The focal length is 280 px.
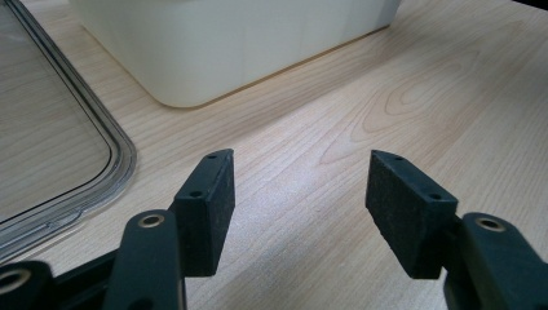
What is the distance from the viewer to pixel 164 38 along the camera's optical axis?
0.147m

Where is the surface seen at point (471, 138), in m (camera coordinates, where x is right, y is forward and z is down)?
(0.137, 0.194, -0.011)

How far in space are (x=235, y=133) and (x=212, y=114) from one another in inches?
0.96

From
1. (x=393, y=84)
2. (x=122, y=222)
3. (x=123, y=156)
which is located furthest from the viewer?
(x=393, y=84)

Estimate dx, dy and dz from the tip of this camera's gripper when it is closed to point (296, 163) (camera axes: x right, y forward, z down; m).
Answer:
(0.004, 0.052, -0.003)

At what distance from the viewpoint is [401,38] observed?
0.977ft

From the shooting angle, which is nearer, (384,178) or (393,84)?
(384,178)

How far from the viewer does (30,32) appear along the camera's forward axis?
23.2 cm

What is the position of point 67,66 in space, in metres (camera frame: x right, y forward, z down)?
(-0.153, 0.206, -0.066)

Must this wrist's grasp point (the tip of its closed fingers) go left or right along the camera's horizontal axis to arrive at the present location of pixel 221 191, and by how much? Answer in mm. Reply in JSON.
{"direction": "left", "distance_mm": 25}

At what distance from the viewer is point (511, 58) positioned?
0.940 ft

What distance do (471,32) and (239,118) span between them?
0.308m

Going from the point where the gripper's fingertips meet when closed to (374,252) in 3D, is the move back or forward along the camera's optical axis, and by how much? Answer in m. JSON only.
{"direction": "forward", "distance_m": 0.018}

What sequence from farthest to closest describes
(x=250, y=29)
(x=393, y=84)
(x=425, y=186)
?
(x=393, y=84) → (x=250, y=29) → (x=425, y=186)

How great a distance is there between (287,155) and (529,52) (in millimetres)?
317

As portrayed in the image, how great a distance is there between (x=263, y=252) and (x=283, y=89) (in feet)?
0.423

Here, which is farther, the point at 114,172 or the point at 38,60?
the point at 38,60

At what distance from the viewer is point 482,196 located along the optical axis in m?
0.160

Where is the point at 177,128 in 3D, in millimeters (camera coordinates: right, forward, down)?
(-61, 177, -17)

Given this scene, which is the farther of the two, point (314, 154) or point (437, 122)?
point (437, 122)

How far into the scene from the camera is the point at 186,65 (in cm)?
16.1

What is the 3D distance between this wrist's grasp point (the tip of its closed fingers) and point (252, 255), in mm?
44

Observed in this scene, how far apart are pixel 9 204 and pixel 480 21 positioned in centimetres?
48.1

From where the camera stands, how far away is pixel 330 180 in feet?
0.521

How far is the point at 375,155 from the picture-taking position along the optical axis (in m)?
0.095

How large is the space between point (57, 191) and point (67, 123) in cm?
5.2

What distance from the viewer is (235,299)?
0.372 ft
